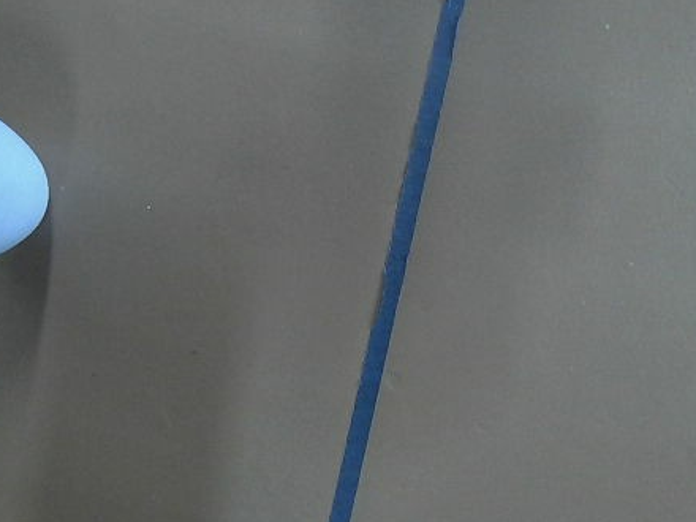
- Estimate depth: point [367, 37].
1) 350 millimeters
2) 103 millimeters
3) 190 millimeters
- 1) 350 millimeters
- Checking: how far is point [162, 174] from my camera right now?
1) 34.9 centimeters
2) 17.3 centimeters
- 1) 34.9 centimeters
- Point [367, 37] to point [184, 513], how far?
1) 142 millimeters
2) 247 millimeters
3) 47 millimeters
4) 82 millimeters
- 2) 247 millimeters
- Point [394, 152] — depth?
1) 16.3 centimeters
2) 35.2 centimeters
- 2) 35.2 centimeters
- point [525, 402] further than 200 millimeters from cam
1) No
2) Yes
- 2) Yes
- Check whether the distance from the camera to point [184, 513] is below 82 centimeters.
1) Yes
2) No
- 1) Yes
